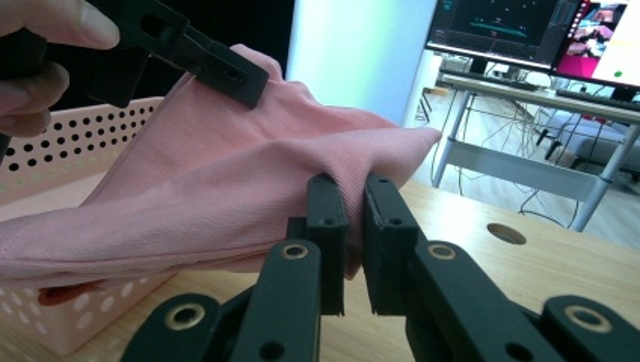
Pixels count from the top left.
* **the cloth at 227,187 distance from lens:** 0.4 feet.
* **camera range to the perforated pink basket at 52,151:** 1.1 feet.
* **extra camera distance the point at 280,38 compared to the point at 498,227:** 3.1 feet.
